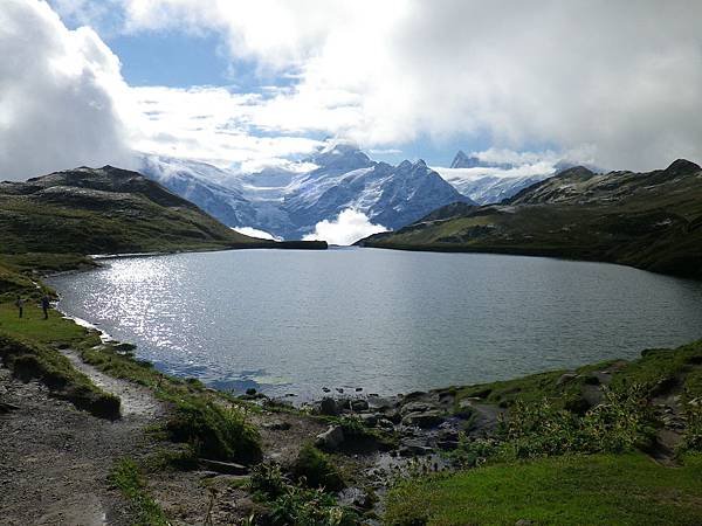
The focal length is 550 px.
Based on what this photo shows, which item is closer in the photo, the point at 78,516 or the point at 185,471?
the point at 78,516

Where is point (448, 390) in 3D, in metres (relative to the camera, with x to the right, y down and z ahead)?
(10.03, 13.16, 56.12)

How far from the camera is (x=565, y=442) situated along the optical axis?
108ft

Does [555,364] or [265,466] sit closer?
[265,466]

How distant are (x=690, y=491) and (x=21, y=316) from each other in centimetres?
8245

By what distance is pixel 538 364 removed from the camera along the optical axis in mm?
68125

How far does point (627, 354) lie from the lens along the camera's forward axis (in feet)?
235

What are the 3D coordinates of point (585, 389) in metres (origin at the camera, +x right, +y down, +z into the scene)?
(19.95, 10.79, 46.47)

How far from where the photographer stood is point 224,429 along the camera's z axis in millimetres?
35625

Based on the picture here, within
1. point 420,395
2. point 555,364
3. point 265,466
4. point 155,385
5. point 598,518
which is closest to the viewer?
point 598,518

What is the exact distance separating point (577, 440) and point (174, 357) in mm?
55862

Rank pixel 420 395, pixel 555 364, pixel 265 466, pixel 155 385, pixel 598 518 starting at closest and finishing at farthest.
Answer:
pixel 598 518
pixel 265 466
pixel 155 385
pixel 420 395
pixel 555 364

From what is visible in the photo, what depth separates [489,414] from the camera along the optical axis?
47406 millimetres

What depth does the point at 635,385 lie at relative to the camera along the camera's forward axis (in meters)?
43.8

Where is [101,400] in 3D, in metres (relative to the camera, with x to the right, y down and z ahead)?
(-17.20, 9.46, 37.62)

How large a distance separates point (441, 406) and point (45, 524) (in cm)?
3707

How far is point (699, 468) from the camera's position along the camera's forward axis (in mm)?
27391

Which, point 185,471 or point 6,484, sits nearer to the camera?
point 6,484

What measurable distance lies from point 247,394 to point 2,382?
75.7 feet

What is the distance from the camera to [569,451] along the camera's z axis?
31.3 metres

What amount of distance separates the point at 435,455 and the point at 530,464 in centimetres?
1152

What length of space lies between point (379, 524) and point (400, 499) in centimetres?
166

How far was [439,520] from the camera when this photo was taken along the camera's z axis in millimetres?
23438
